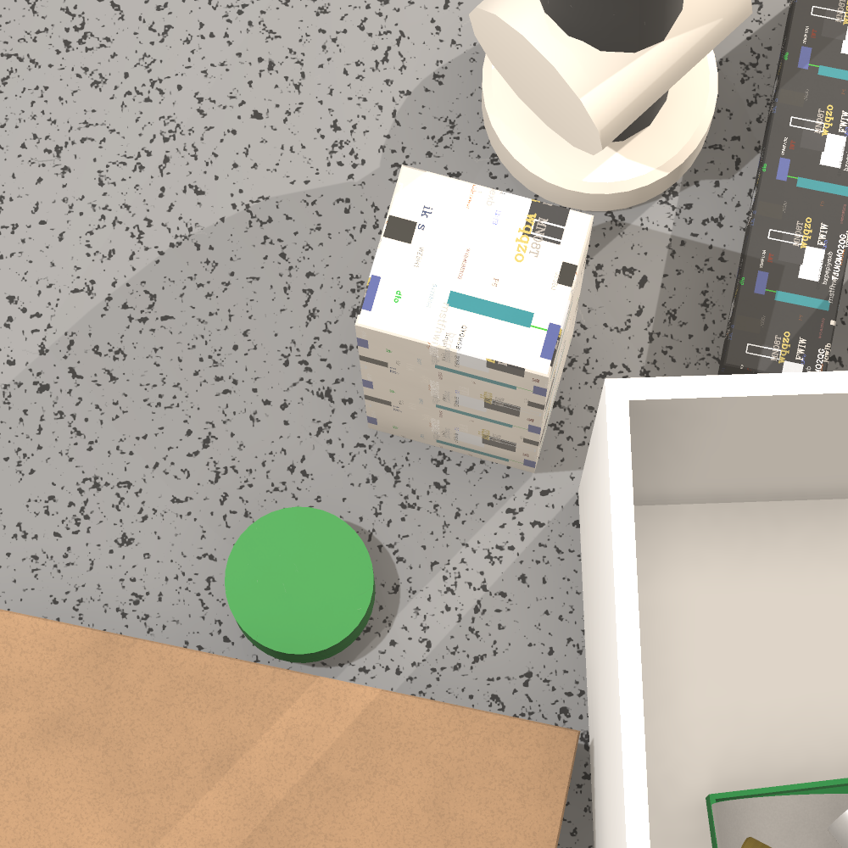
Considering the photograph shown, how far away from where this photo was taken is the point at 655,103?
4.078ft

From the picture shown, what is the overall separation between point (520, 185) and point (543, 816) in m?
0.287

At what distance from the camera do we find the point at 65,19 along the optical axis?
4.327ft

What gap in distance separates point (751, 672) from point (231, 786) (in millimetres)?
230

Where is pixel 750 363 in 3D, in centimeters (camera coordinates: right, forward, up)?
(13.9, 124.5, 2.6)

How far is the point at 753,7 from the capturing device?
51.87 inches

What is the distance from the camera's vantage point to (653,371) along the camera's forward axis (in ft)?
4.210

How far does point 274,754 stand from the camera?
1.202 meters

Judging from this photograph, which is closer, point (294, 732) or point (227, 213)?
point (294, 732)

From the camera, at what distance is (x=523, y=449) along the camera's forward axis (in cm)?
122.9

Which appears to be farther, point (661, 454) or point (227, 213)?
point (227, 213)

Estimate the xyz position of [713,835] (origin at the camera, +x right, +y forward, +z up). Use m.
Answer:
(0.121, 1.226, -0.173)

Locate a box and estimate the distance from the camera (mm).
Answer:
(470, 316), 1093 mm

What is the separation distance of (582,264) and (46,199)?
293 mm

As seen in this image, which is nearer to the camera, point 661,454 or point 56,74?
point 661,454

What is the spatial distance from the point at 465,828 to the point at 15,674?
0.645ft

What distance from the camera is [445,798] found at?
1197mm

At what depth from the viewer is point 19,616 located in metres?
1.214
